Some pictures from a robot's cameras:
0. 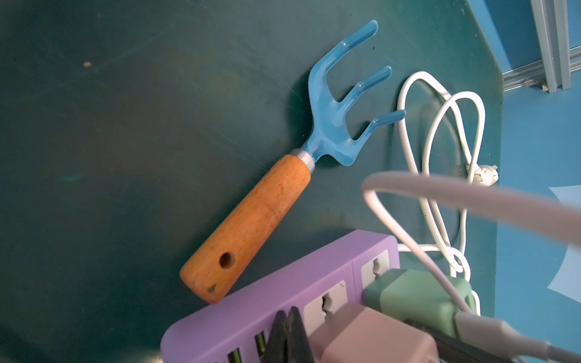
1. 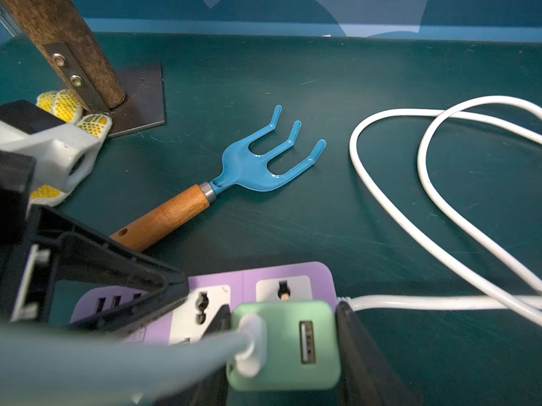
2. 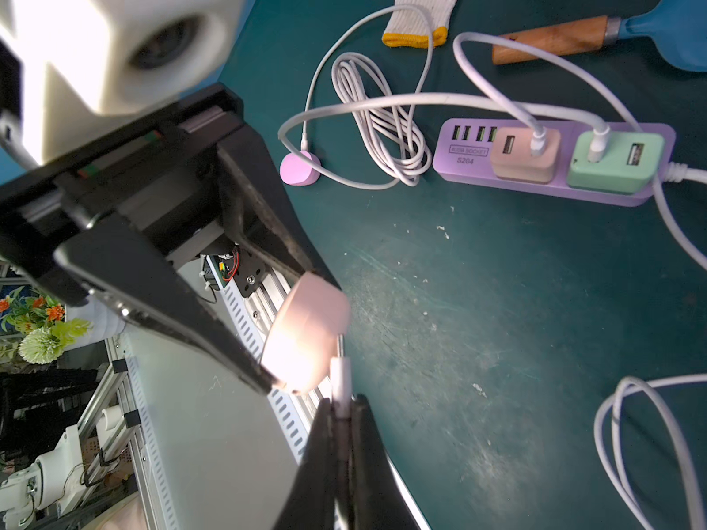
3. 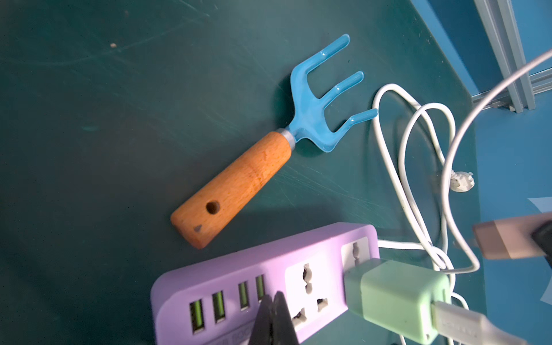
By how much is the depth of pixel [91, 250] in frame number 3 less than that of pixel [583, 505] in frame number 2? 0.169 metres
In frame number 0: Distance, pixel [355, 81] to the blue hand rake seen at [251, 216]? 0.138 metres
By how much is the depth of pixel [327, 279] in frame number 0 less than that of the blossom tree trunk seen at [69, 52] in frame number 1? 0.133 metres
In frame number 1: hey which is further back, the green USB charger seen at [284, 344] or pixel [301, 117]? pixel [301, 117]
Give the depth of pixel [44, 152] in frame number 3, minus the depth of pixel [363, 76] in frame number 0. -0.091 metres
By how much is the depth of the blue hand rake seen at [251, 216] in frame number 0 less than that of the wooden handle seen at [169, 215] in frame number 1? 0.094 metres
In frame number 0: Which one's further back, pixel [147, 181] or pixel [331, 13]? pixel [331, 13]
